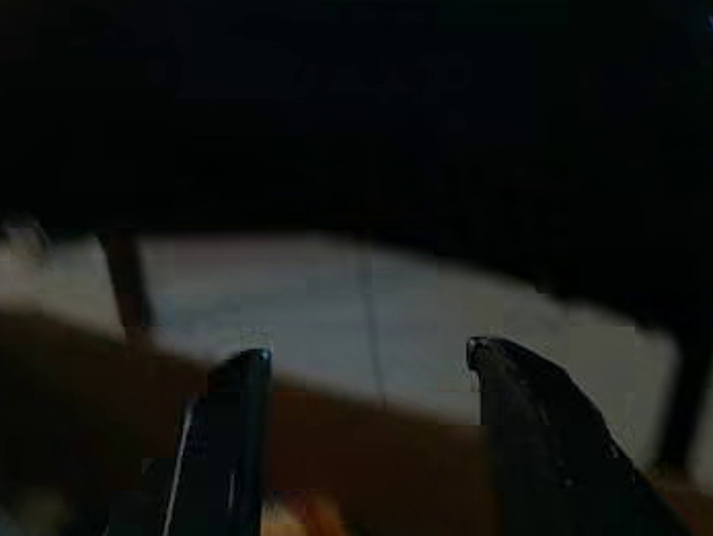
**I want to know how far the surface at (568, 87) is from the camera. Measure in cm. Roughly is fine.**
40 centimetres

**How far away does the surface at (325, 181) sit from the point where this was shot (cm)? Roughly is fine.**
43 centimetres

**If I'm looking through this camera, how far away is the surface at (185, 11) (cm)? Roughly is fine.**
41 centimetres

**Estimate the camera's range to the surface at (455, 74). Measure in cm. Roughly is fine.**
40 centimetres

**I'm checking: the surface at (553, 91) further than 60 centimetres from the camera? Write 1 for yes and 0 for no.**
0

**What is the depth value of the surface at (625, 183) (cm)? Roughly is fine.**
41 centimetres

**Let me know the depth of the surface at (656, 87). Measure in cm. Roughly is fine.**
39 centimetres

